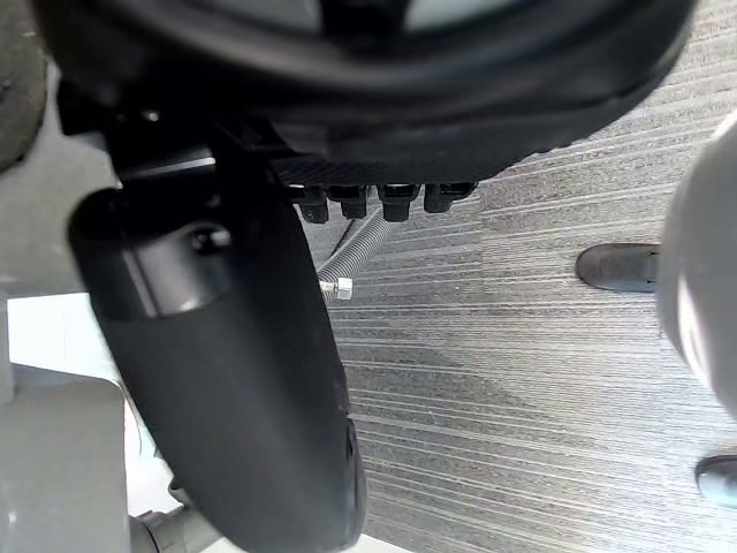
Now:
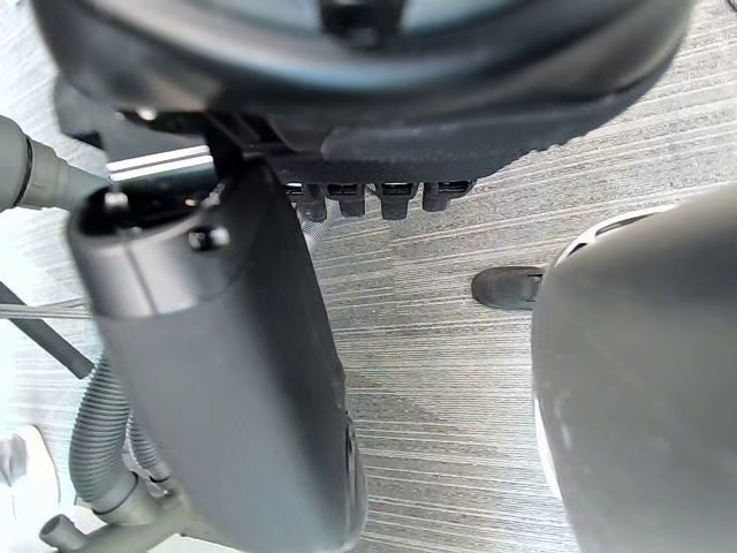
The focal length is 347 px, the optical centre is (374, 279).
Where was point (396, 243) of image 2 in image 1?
[487, 215]
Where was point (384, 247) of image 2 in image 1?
[472, 219]
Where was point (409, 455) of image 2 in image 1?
[491, 438]
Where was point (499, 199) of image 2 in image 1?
[616, 167]
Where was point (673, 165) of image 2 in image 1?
out of view
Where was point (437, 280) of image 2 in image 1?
[533, 256]
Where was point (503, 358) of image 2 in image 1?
[609, 345]
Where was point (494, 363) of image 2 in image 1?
[597, 349]
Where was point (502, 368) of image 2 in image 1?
[607, 355]
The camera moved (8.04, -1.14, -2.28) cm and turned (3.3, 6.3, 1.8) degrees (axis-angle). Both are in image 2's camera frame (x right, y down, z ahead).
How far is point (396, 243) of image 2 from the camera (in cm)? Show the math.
Same point in image 1: (487, 215)
Lens distortion: small
Without the rotation = (487, 215) rotated by (-3.3, -6.3, -1.8) degrees = (444, 234)
Shift in x = 444 - 396 = 48 px
Pixels from centre = 444 - 374 = 70 px
Depth = (focal length * move right - pixels from centre * move ahead) / shift = (347 * 8.04 - 70 * (-2.28)) / 48 = (2789.88 - (-159.6)) / 48 = 2949.48 / 48 = 61.4 cm
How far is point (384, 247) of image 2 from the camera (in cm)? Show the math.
Same point in image 1: (472, 219)
Lens distortion: small
Without the rotation = (472, 219) rotated by (-3.3, -6.3, -1.8) degrees = (430, 238)
Shift in x = 430 - 384 = 46 px
Pixels from centre = 430 - 374 = 56 px
Depth = (focal length * move right - pixels from centre * move ahead) / shift = (347 * 8.04 - 56 * (-2.28)) / 46 = (2789.88 - (-127.68)) / 46 = 2917.56 / 46 = 63.4 cm
